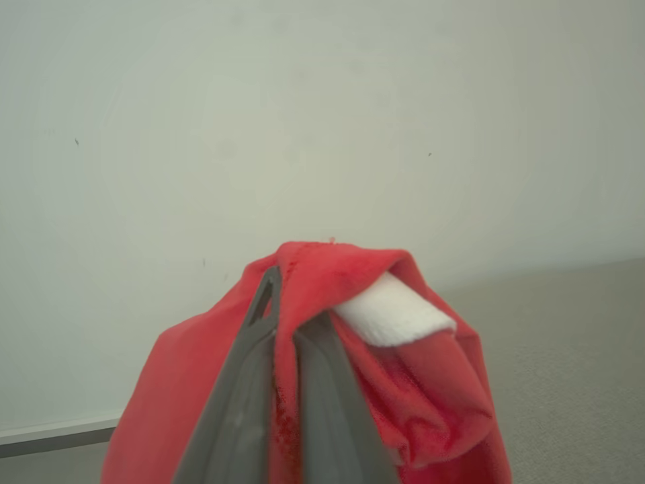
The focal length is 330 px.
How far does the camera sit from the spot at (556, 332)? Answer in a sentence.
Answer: From where the picture was taken, the spot at (556, 332) is about 397 millimetres away.
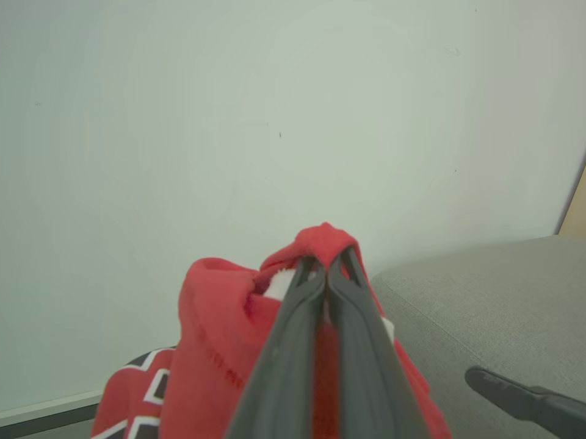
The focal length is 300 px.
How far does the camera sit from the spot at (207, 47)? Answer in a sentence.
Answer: From where the picture was taken, the spot at (207, 47) is about 491 millimetres away.
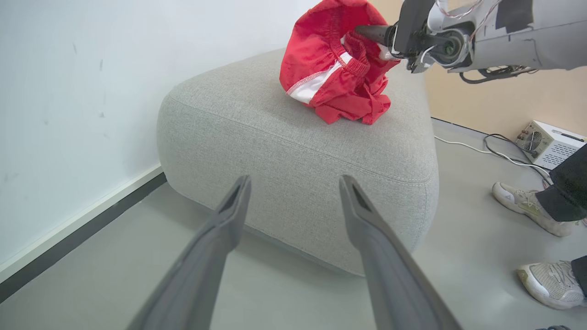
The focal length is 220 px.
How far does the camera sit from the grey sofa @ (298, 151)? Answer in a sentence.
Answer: From where the picture was taken, the grey sofa @ (298, 151) is about 353 millimetres away.
